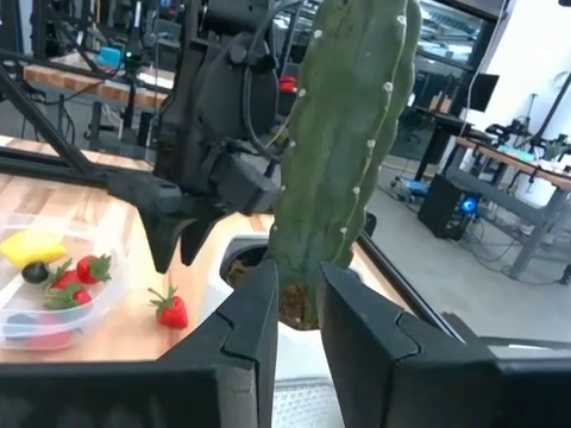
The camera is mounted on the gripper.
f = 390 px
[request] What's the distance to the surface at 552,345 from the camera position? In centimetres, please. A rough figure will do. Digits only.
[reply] 233
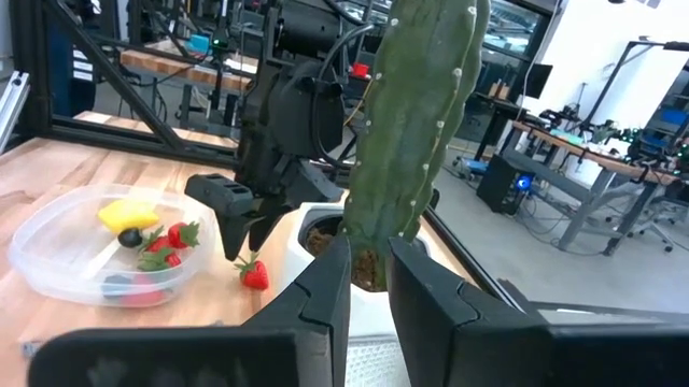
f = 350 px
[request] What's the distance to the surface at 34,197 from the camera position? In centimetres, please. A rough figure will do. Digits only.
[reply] 45
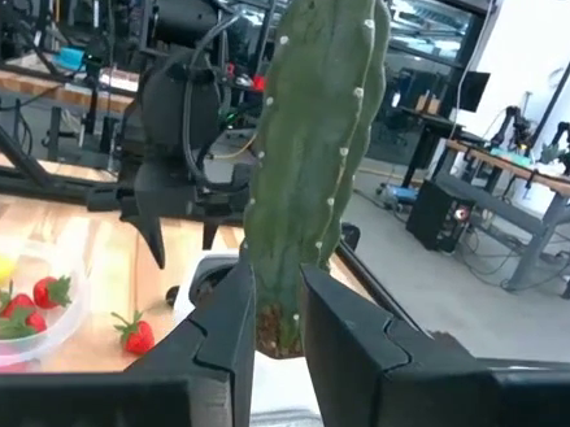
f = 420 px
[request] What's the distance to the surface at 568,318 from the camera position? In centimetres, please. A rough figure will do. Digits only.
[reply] 307
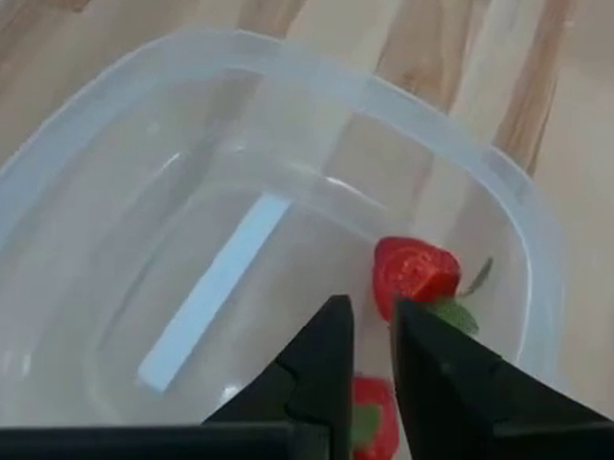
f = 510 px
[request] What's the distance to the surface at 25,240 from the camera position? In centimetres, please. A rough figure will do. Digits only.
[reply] 19
